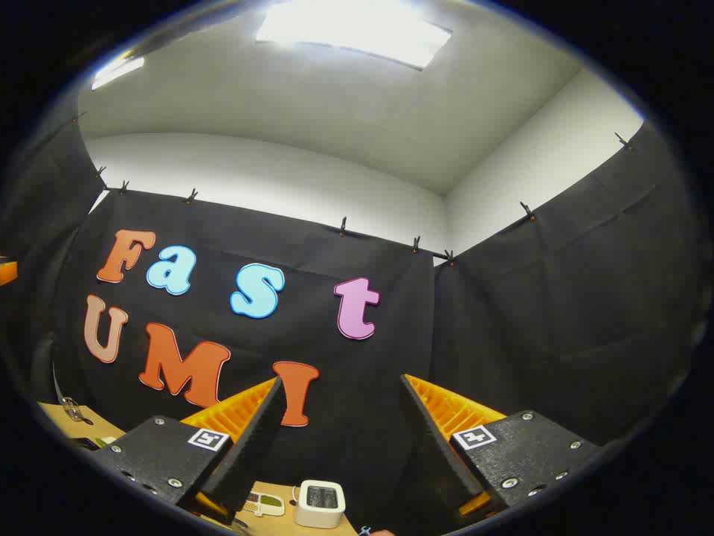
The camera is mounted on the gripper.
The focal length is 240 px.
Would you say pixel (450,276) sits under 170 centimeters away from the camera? Yes.
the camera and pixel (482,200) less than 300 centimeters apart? Yes.
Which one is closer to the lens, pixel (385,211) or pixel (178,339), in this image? Pixel (178,339).
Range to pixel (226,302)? ~73.8 centimeters.
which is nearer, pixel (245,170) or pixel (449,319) Pixel (449,319).
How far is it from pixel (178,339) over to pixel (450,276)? ~115.8 centimeters.
